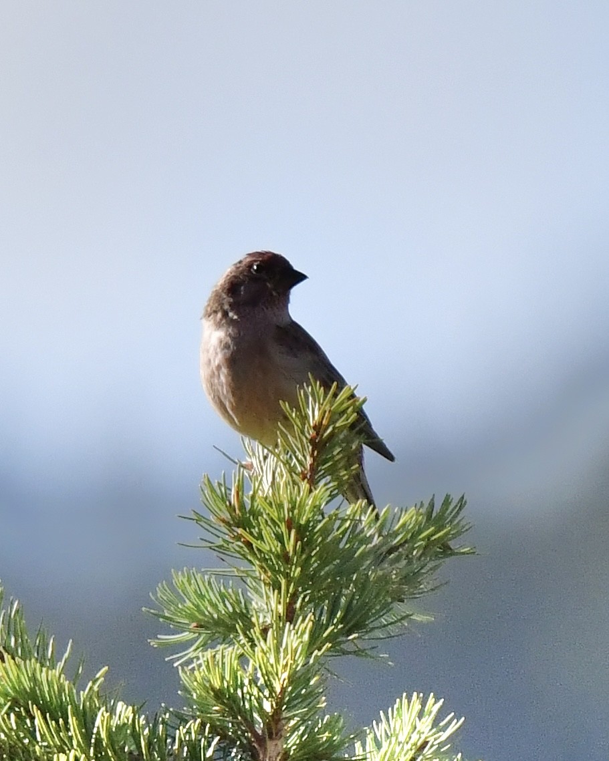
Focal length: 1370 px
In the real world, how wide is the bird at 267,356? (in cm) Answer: 5.5 cm or so.
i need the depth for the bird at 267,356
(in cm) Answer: Close to 63.4 cm.
